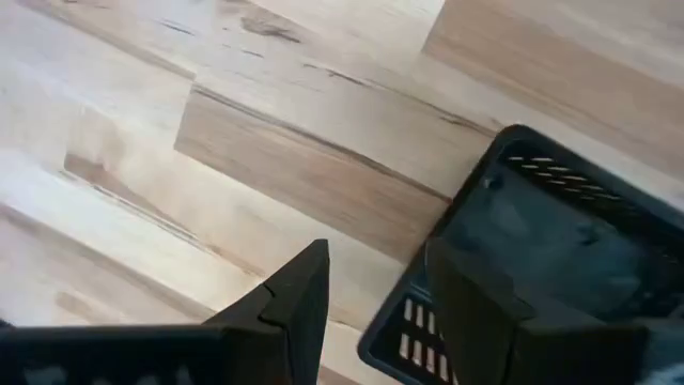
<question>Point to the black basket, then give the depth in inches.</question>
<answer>[556, 257], 6.9 inches</answer>
